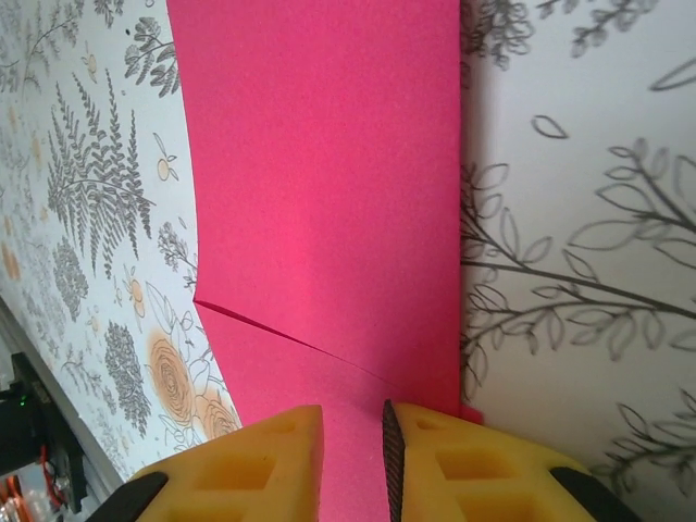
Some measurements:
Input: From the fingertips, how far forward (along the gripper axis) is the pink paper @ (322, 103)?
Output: 0.026 m.
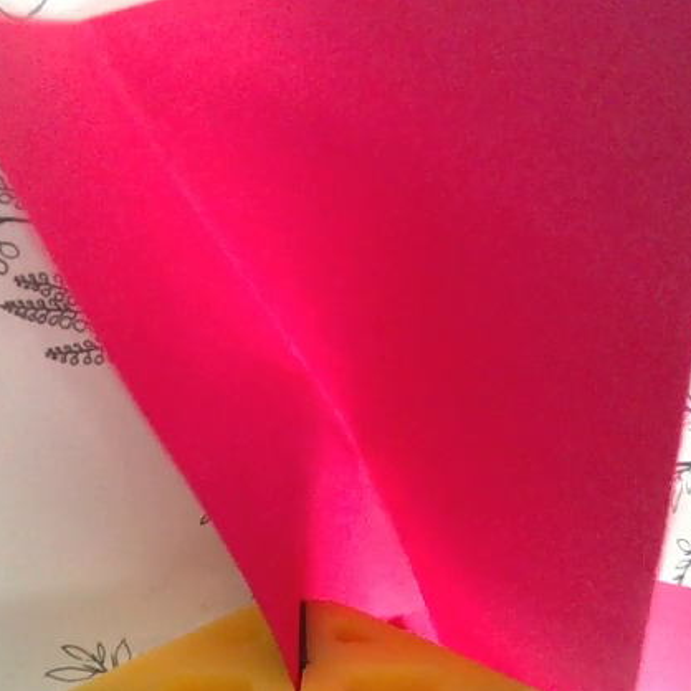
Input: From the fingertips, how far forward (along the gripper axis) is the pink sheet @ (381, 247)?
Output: 0.018 m.
